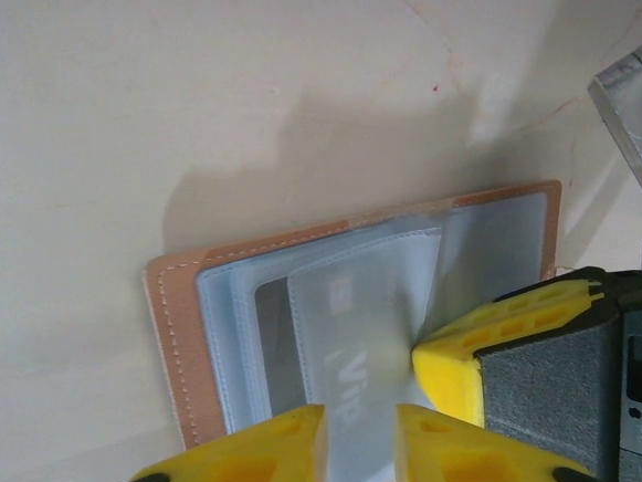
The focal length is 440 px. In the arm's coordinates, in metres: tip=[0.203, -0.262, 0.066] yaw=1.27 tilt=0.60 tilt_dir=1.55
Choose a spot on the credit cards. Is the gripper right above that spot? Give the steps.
Credit cards: pixel (350, 352)
Where the gripper would land: (283, 353)
Offset right in the picture ≈ 0.023 m
Offset up in the picture ≈ -0.006 m
Picture right, in the arm's axes = (cos(yaw), sin(yaw)) = (cos(1.27), sin(1.27)) = (0.296, 0.955)
Picture up, in the arm's axes = (-sin(yaw), cos(yaw)) = (-0.955, 0.296)
Move = offset right × picture right + offset up × picture up = 0.023 × (0.296, 0.955) + (-0.006) × (-0.955, 0.296) = (0.013, 0.020) m
New position = tip + move = (0.203, -0.262) + (0.013, 0.020) = (0.216, -0.242) m
Distance to move = √(0.013² + 0.020²) = 0.024 m
Lined up (within 0.02 m)? 0.024 ≥ 0.02, so no
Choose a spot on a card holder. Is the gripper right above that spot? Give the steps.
Card holder: pixel (176, 343)
Where the gripper would land: (283, 353)
Offset right in the picture ≈ -0.027 m
Offset up in the picture ≈ 0.008 m
Picture right, in the arm's axes = (cos(yaw), sin(yaw)) = (cos(1.27), sin(1.27)) = (0.296, 0.955)
Picture up, in the arm's axes = (-sin(yaw), cos(yaw)) = (-0.955, 0.296)
Move = offset right × picture right + offset up × picture up = -0.027 × (0.296, 0.955) + 0.008 × (-0.955, 0.296) = (-0.016, -0.023) m
New position = tip + move = (0.203, -0.262) + (-0.016, -0.023) = (0.187, -0.285) m
Distance to move = √((-0.016)² + (-0.023)²) = 0.028 m
Lined up (within 0.02 m)? 0.028 ≥ 0.02, so no
